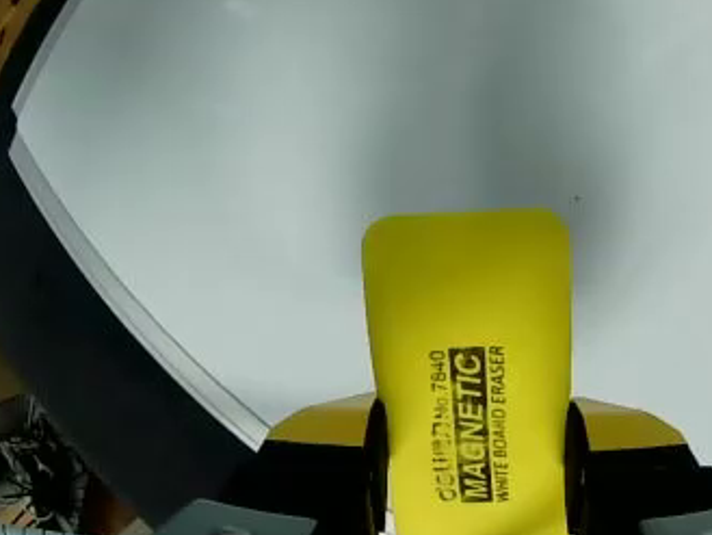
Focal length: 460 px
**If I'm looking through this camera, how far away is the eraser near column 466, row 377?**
9.5 centimeters.

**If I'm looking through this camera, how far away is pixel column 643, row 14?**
14.1 centimeters.

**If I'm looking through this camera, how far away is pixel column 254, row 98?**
18.7 centimeters.

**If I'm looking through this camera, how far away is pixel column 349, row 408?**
9.7 centimeters.

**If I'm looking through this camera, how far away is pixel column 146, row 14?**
20.1 centimeters.

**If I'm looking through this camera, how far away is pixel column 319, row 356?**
19.1 centimeters.

